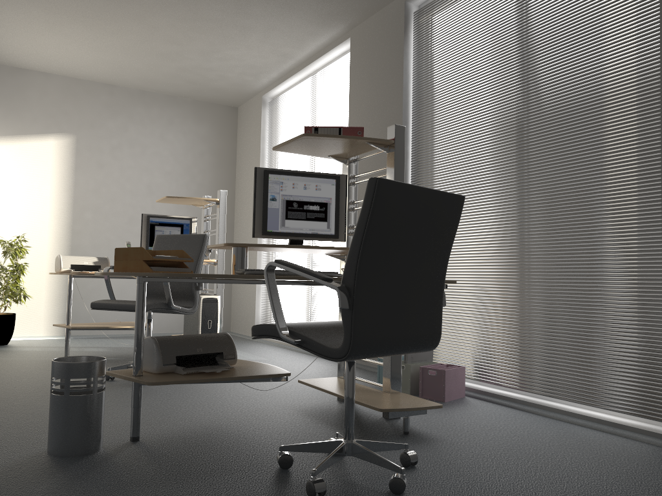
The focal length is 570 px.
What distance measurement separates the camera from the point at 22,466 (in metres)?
2.12

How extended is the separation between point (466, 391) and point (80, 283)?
4.74 metres

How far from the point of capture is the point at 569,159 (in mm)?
3207

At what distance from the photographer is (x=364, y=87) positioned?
195 inches

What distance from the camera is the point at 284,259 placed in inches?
248

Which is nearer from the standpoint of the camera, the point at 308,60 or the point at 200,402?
the point at 200,402

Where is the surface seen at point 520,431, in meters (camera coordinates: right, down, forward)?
(0.93, 0.90, 2.82)

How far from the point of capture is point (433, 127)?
424cm

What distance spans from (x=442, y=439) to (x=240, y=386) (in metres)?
1.62

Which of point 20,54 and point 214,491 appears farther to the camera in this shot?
point 20,54

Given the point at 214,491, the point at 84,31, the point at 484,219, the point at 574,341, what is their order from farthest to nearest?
the point at 84,31 → the point at 484,219 → the point at 574,341 → the point at 214,491

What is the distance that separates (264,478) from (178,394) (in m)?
1.60

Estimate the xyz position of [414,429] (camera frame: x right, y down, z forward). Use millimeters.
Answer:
(407, 888, 2806)

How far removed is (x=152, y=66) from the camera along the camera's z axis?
622 cm

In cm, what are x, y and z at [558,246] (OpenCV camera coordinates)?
(128, -1, 324)

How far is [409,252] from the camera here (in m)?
1.99

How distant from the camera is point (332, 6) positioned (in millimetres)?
4759

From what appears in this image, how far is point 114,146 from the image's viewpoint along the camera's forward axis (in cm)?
681

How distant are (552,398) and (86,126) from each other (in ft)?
18.9

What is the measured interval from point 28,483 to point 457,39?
3666mm

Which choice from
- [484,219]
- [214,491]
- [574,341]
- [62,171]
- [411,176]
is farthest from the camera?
[62,171]

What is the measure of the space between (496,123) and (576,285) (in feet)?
3.90
